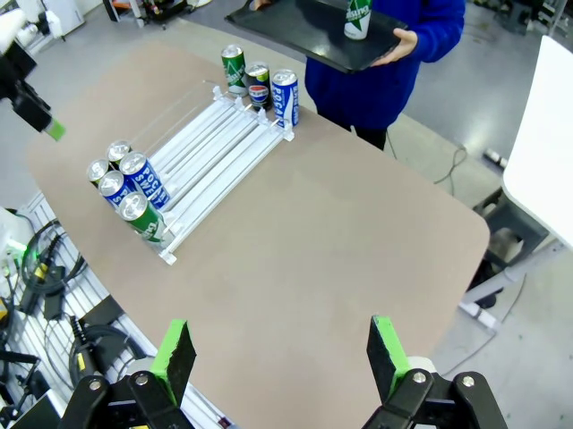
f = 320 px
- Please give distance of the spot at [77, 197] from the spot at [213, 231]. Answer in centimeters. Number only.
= 37.9
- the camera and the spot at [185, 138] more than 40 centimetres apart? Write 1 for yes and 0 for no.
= 1
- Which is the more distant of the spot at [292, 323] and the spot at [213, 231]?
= spot at [213, 231]
